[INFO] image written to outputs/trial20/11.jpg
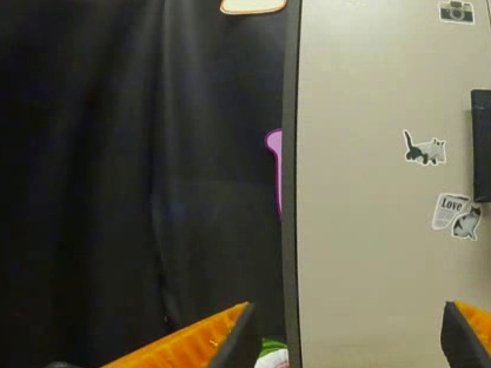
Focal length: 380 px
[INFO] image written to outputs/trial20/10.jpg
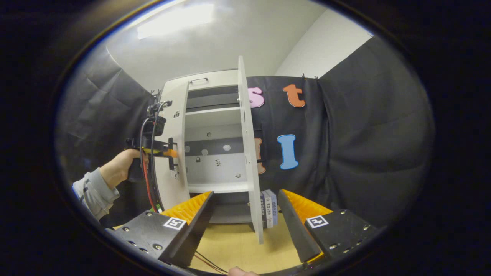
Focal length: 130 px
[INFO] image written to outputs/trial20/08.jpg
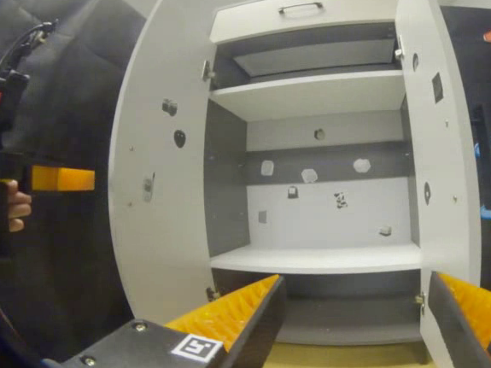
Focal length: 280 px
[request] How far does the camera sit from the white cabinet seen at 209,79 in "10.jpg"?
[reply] That's 23.4 in.
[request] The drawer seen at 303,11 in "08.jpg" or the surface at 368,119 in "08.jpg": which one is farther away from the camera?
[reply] Looks like the surface at 368,119 in "08.jpg".
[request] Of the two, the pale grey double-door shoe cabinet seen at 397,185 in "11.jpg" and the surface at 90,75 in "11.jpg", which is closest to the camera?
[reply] That's the pale grey double-door shoe cabinet seen at 397,185 in "11.jpg".
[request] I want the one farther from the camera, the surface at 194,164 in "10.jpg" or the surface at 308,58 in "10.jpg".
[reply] The surface at 308,58 in "10.jpg" is the more distant one.
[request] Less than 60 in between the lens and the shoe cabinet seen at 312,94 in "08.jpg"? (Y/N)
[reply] Y.
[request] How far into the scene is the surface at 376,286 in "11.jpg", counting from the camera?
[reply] 15.8 in or so.
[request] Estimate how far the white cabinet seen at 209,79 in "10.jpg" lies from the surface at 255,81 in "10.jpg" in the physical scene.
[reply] Roughly 22.0 in.
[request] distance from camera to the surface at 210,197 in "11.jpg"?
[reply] It's roughly 33.9 in from the lens.
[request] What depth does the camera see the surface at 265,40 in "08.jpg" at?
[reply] The surface at 265,40 in "08.jpg" sits about 23.7 in away.
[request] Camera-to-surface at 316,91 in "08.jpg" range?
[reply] It's about 23.6 in away.
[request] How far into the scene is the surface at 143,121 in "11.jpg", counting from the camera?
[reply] 33.1 in.
